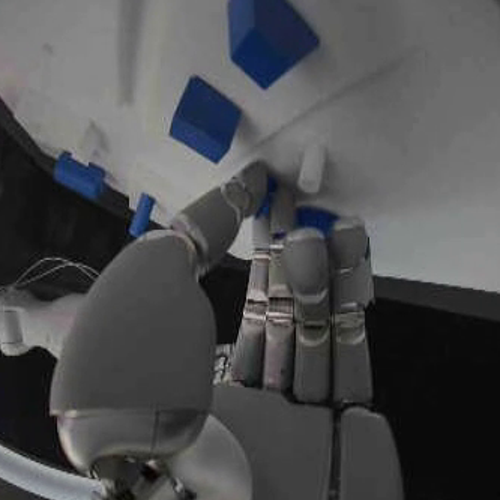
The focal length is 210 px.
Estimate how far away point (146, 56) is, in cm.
6.1
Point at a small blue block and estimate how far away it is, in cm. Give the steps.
Location: (204, 120)
Endpoints: (189, 144), (221, 95)
Size in pixels = √((221 − 189)² + (144 − 95)²) = 59 px
Real size ≈ 1.8 cm
Depth = focal length × real size / size in pixels = 210 × 1.8 / 59 = 6.4 cm
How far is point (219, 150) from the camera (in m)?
0.063
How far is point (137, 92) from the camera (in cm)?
8.2
